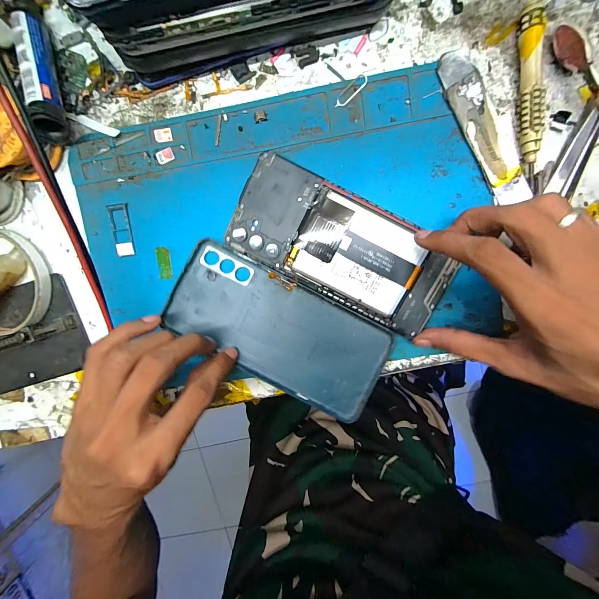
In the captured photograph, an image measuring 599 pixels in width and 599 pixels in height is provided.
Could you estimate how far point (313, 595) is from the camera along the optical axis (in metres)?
0.20

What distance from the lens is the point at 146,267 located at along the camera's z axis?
0.22m

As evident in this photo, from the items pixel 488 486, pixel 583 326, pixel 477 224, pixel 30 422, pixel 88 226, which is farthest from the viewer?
pixel 488 486

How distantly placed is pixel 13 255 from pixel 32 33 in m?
0.15

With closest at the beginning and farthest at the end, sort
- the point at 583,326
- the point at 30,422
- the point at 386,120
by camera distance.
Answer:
the point at 583,326 → the point at 386,120 → the point at 30,422

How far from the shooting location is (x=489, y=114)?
0.597 ft

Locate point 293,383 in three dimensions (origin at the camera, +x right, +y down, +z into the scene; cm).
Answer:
(-0.5, 6.2, 20.7)

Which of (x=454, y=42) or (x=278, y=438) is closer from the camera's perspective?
(x=454, y=42)

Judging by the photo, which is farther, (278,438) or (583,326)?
(278,438)

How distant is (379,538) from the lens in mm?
234

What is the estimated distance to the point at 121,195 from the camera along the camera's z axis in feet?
0.69

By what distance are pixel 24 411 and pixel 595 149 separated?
48.8 centimetres

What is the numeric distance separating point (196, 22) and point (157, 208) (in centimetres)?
11.3

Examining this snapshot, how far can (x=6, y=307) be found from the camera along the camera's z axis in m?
0.23

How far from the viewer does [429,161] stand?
0.19m

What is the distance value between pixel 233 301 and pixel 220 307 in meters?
0.01

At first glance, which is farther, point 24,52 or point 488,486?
point 488,486

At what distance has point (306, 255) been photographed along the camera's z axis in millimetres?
200

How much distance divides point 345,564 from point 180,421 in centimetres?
18.3

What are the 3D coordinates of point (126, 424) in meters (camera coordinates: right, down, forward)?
(-0.090, 0.065, 0.144)

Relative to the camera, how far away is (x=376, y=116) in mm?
192

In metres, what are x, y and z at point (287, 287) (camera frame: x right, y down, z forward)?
(-0.009, -0.009, 0.207)

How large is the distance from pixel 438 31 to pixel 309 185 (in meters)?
0.13
